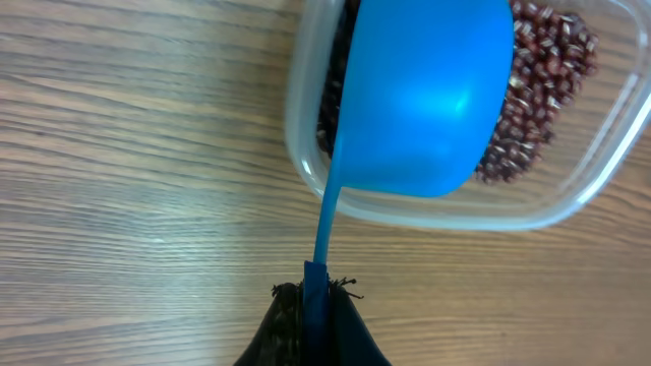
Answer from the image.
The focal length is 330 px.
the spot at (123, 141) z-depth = 182 mm.
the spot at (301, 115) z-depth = 187 mm.
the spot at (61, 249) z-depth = 203 mm.
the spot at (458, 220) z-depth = 258 mm.
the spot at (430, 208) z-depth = 247 mm.
